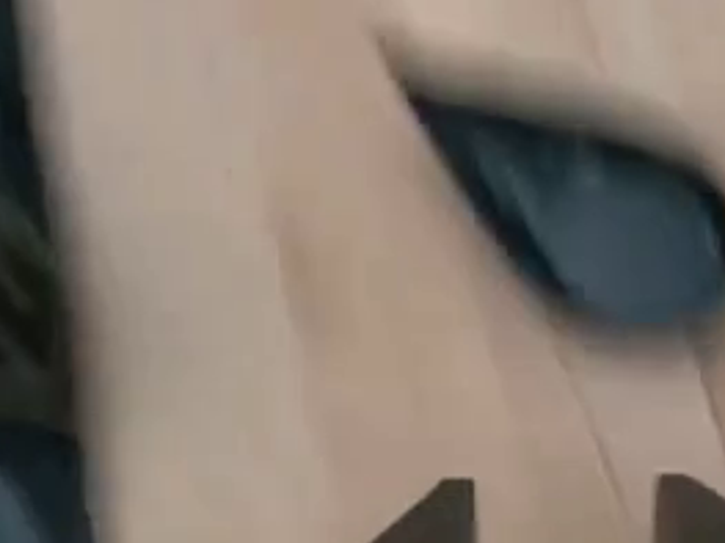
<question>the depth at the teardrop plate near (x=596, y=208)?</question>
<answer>0.205 metres.</answer>
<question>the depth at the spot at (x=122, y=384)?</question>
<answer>0.235 metres.</answer>
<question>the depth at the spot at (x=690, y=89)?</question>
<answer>0.218 metres.</answer>
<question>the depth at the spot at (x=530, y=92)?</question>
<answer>0.228 metres.</answer>
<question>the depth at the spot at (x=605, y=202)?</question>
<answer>0.205 metres.</answer>
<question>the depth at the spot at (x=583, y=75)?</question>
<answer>0.226 metres.</answer>
